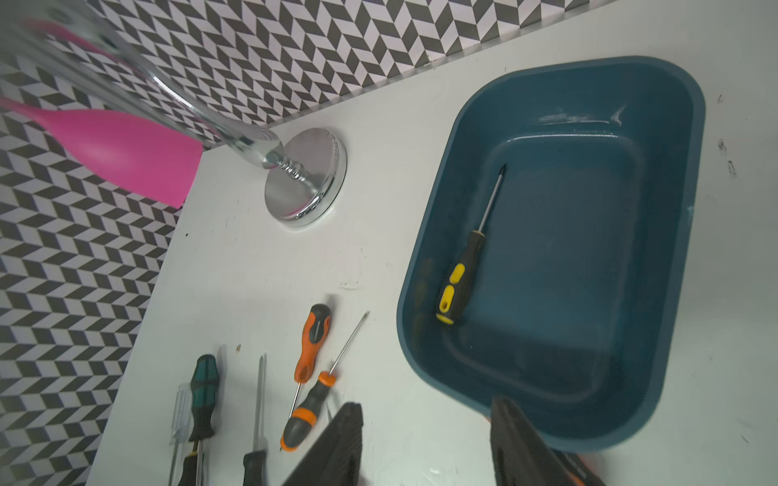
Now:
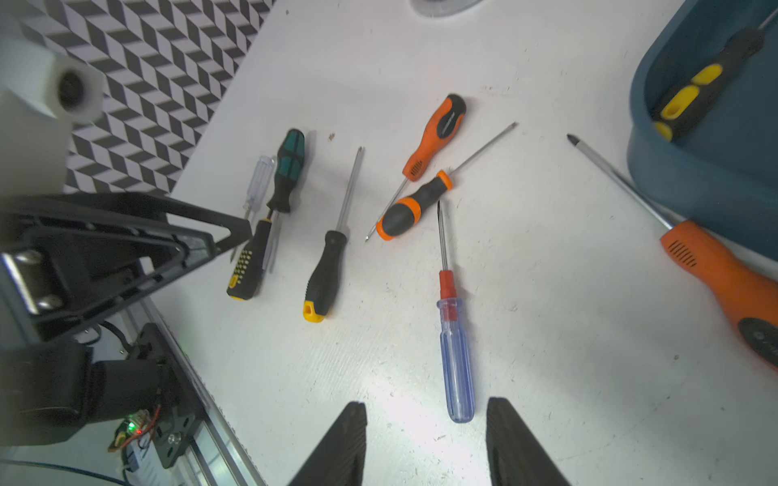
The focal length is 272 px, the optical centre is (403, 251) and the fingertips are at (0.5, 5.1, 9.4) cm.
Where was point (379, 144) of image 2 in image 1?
[276, 348]
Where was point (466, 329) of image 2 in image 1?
out of view
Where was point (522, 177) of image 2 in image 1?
[380, 361]
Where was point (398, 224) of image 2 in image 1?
[297, 435]
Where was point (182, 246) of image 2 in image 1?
out of view
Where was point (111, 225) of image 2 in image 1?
out of view
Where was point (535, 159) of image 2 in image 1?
[386, 343]
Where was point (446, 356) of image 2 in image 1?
out of view
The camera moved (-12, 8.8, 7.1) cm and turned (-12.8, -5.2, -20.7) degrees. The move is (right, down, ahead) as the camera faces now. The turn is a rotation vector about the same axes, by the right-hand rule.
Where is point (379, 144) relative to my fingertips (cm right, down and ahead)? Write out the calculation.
In image 1: (276, 348)
Lens distortion: small, but non-square pixels can throw off triangulation
Depth by eye ~ 30.0 cm
Right of the camera ~ -2.6 cm
Down from the camera ~ -11.0 cm
From the fingertips = (right, down, depth) - fingertips = (-2.6, -11.0, 30.0) - (0.5, 5.1, 9.4) = (-3.1, -16.1, 20.6) cm
Would the fingertips close on that exact spot? no
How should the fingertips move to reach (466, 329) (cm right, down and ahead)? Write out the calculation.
In image 1: out of view, so can't triangulate
Depth by eye ~ 20.8 cm
Right of the camera ~ 4.8 cm
Down from the camera ~ 5.5 cm
From the fingertips = (right, down, depth) - fingertips = (4.8, 5.5, 20.8) - (0.5, 5.1, 9.4) = (4.3, 0.4, 11.4) cm
Would the fingertips close on that exact spot? no
